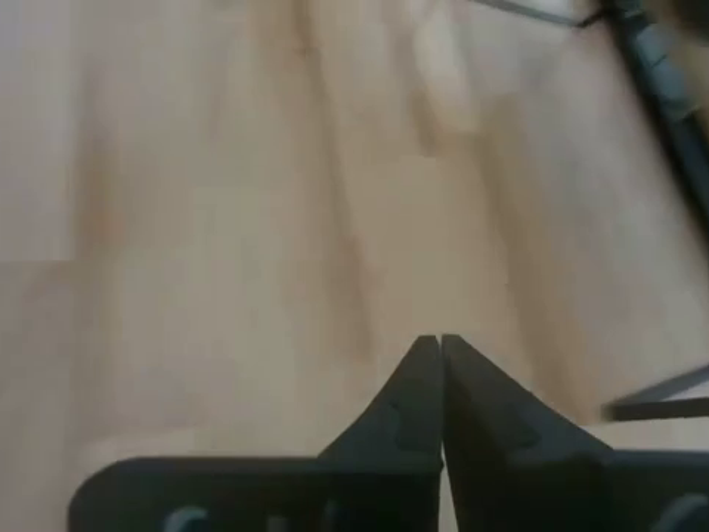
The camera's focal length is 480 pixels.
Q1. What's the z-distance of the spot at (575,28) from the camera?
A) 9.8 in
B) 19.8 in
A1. B

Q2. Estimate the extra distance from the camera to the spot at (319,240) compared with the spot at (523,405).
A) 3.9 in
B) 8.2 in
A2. B

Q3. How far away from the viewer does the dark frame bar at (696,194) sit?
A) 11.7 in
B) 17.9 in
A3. B

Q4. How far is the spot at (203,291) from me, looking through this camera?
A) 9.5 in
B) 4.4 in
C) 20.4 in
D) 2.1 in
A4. A

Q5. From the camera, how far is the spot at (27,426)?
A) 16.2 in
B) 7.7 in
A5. B

